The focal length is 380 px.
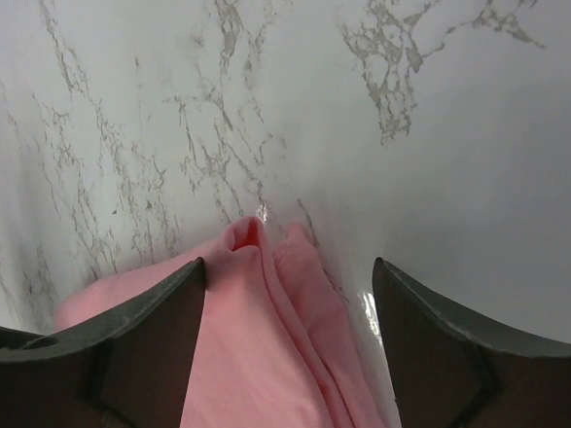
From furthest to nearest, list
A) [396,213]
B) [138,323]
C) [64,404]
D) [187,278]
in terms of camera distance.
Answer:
[396,213] > [187,278] > [138,323] > [64,404]

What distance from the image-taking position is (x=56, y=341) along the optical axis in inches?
2.95

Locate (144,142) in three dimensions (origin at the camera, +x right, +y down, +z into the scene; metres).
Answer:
(-0.083, -0.042, 0.224)

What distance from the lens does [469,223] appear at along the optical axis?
0.131 m

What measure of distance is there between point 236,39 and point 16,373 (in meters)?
0.163

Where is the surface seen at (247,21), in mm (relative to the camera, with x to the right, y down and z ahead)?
(-17, -86, 171)

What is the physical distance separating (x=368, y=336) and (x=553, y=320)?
68 mm

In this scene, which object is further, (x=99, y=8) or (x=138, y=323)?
(x=99, y=8)

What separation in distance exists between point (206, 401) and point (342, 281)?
105 millimetres

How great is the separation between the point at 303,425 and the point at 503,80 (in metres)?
0.146

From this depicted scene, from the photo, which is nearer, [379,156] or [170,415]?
[170,415]

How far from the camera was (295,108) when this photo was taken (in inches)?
6.46

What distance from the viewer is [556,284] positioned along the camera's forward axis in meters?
0.119

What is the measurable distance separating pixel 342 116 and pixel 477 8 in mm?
57

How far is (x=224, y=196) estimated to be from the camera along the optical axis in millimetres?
194

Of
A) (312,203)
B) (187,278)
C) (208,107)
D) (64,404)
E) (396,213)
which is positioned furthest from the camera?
(208,107)

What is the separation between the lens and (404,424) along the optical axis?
10.8 cm

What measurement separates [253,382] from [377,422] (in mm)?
55

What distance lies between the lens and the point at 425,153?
0.136m

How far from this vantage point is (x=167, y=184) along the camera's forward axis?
218mm

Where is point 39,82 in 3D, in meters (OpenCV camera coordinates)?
(-0.182, -0.098, 0.283)

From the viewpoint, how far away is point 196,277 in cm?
13.4

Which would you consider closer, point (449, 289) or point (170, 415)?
point (170, 415)
